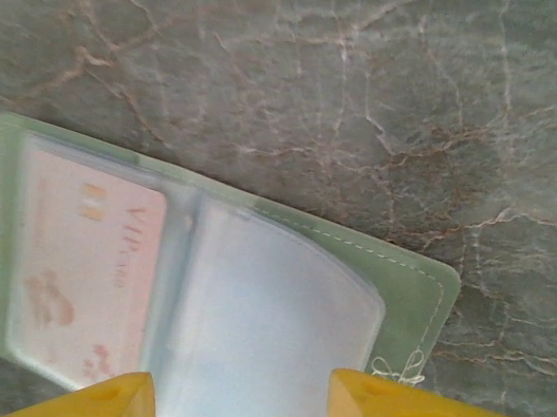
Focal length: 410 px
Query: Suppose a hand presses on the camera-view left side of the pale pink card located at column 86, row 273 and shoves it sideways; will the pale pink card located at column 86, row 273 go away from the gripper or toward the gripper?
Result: toward the gripper
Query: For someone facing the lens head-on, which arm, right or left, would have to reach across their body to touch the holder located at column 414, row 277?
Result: right
